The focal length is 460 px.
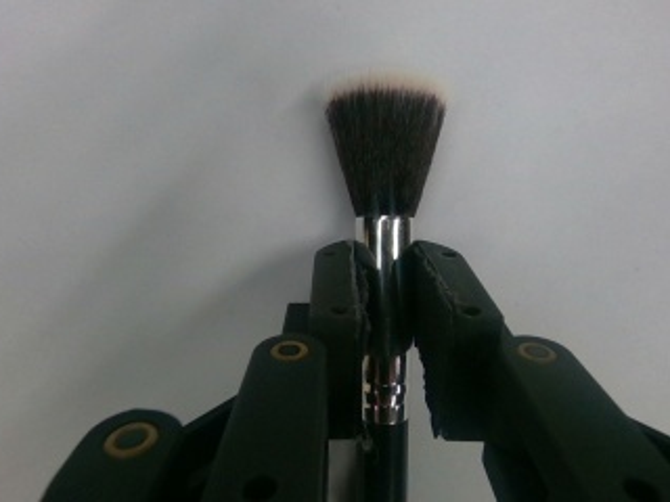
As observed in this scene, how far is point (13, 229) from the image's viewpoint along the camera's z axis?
115 mm

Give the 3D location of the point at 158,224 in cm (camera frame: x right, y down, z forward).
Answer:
(-4.5, -0.7, 11.7)

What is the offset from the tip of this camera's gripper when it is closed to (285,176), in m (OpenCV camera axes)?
(-0.025, -0.027, 0.006)

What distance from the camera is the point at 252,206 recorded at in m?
0.119

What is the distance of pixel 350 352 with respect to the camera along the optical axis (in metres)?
0.074

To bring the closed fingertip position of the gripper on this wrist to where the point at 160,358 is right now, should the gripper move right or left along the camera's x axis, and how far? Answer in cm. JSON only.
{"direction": "left", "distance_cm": 5.7}

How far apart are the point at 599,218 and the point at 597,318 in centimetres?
2.8

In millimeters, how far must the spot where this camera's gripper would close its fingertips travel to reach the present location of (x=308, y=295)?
20

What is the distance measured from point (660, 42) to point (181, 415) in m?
0.166

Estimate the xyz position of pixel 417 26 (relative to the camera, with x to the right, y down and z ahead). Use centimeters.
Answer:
(2.2, -6.0, 12.1)

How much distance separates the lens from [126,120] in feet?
0.383

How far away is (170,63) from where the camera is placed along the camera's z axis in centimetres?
11.7

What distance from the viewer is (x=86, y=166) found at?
0.116 metres

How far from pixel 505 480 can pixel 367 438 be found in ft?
0.120

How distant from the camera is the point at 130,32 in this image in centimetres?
11.7

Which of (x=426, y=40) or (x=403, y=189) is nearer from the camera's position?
(x=403, y=189)

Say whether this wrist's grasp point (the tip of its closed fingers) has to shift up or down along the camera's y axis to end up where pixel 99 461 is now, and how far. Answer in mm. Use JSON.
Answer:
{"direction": "down", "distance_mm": 17}

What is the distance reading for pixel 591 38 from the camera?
0.124 m

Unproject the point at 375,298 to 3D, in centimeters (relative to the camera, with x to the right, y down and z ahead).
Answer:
(0.8, 1.0, 9.3)

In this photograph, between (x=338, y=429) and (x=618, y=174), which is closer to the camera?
(x=338, y=429)

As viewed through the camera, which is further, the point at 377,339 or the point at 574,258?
the point at 574,258

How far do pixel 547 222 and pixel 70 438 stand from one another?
0.452 ft

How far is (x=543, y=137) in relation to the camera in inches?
4.85

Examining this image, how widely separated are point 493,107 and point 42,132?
0.117 metres

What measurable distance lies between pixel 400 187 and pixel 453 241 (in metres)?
0.037
